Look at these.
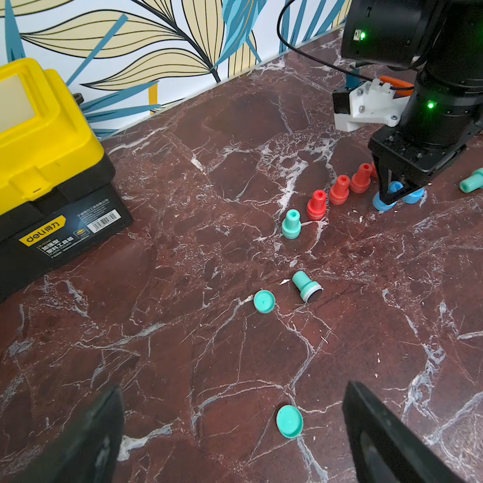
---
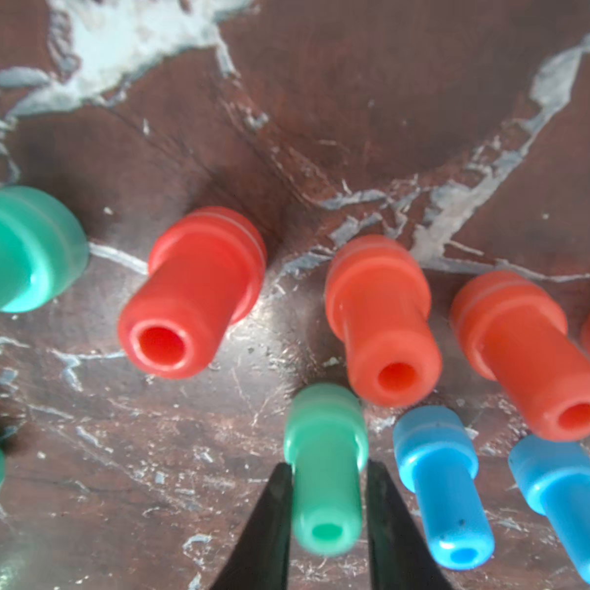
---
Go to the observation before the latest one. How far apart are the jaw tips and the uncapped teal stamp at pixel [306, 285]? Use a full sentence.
The gap between the jaw tips and the uncapped teal stamp at pixel [306, 285] is about 25.0 centimeters.
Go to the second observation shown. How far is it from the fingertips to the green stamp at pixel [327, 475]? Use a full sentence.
The gap between the jaw tips and the green stamp at pixel [327, 475] is about 1.0 centimeters.
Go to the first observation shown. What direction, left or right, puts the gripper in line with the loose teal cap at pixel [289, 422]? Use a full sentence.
To reach the loose teal cap at pixel [289, 422], the hand has to go right.
